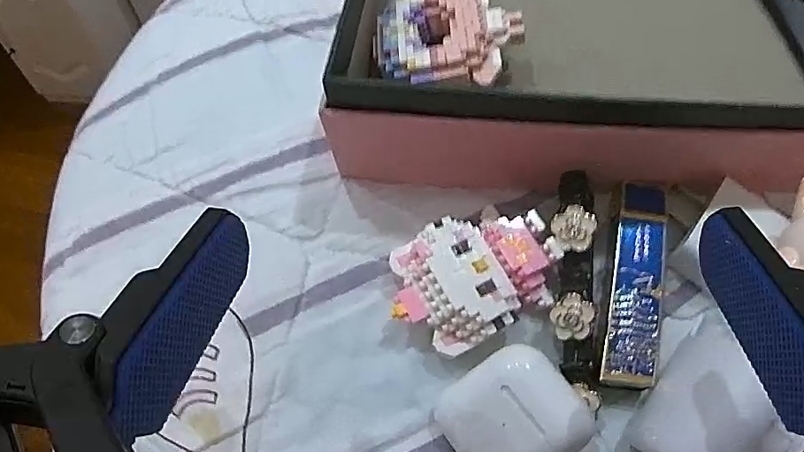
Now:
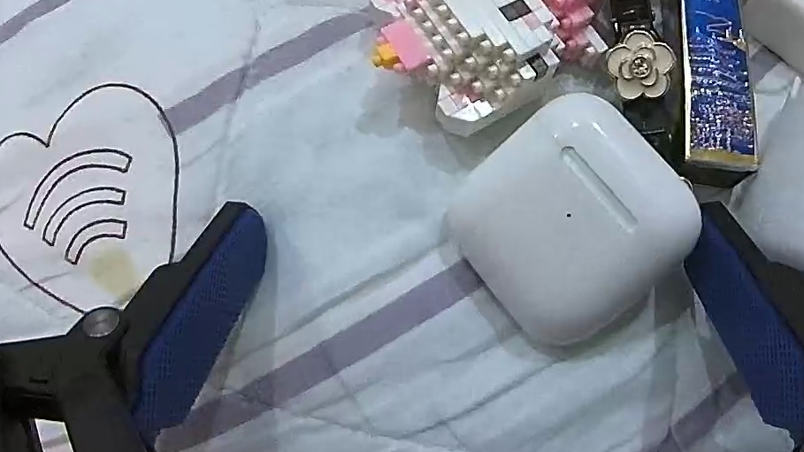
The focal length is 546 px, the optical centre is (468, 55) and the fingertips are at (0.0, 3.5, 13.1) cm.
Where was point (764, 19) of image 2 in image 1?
[686, 265]
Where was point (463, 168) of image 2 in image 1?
[449, 377]
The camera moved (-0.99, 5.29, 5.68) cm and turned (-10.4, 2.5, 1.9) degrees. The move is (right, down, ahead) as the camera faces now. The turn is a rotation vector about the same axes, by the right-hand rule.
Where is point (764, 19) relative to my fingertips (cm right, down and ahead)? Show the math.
In image 1: (686, 265)
Lens distortion: too large to triangulate
Estimated depth ≈ 14.2 cm
Right of the camera ≈ 8.6 cm
Down from the camera ≈ -1.0 cm
Offset = (right, down, depth) - fingertips = (8.6, -1.0, 14.2) - (0.0, 3.5, 13.1) = (8.6, -4.5, 1.1) cm
Would closing now pinch that exact spot? no
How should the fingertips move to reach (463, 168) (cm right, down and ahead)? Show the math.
In image 1: (449, 377)
Lens distortion: too large to triangulate
Estimated depth ≈ 12.1 cm
Right of the camera = (x - centre x) · depth / focal length = (463 - 468) · 12.1 / 546 = -0.1 cm
Down from the camera = (y - centre y) · depth / focal length = (168 - 55) · 12.1 / 546 = 2.5 cm
Offset = (right, down, depth) - fingertips = (-0.1, 2.5, 12.1) - (0.0, 3.5, 13.1) = (-0.1, -1.0, -1.0) cm
Would closing now pinch that exact spot? maybe
